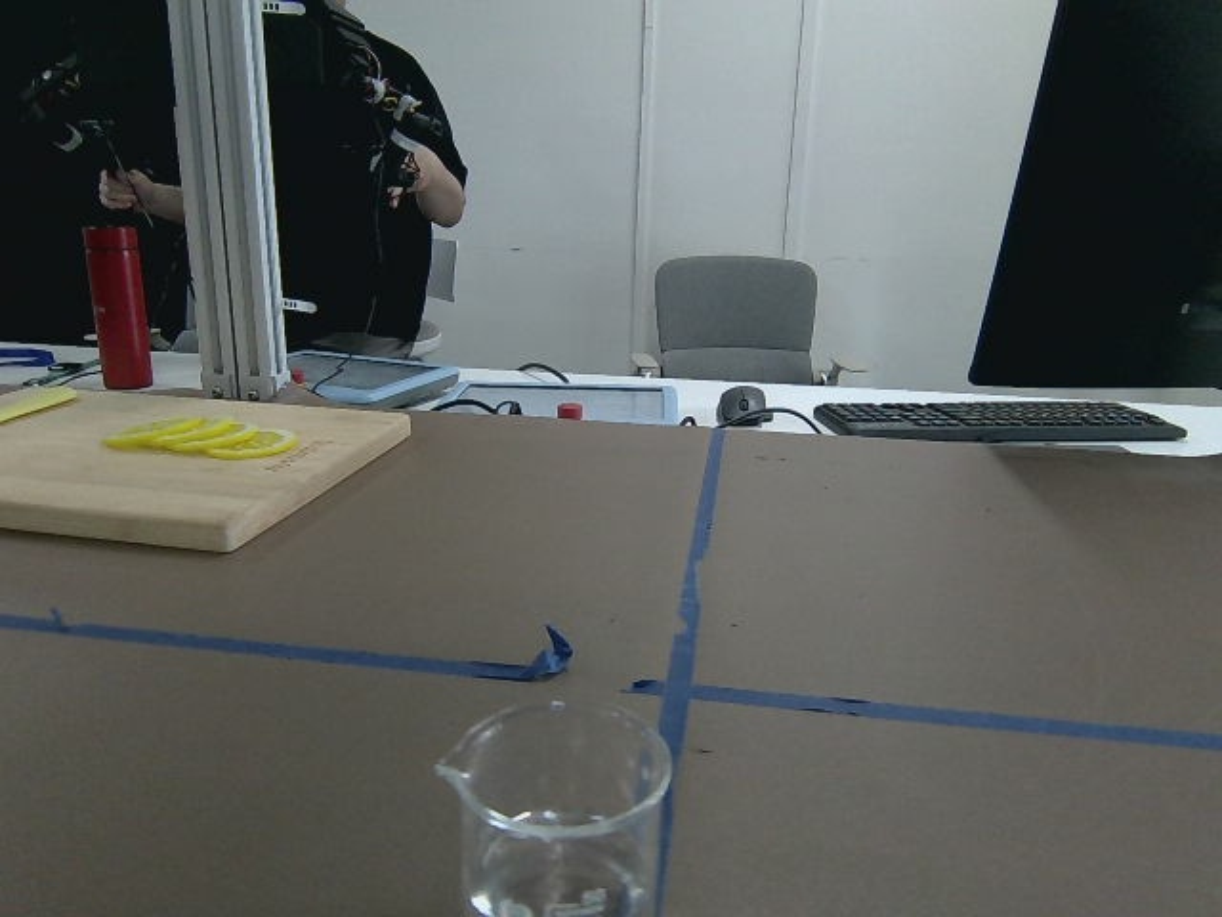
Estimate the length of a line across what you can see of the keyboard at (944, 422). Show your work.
Real size ≈ 44.6 cm
Endpoints: (818, 422), (1165, 422)
Apparent size = 1165 − 818 = 347 px
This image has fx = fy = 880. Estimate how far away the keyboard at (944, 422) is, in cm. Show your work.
Depth = focal length × real size / apparent size = 880 × 44.6 / 347 = 113.1 cm
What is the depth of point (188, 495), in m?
0.485
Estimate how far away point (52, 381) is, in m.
1.281
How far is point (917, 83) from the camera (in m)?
2.354
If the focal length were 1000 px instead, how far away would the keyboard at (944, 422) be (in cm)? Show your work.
Depth = focal length × real size / apparent size = 1000 × 44.6 / 347 = 128.5 cm
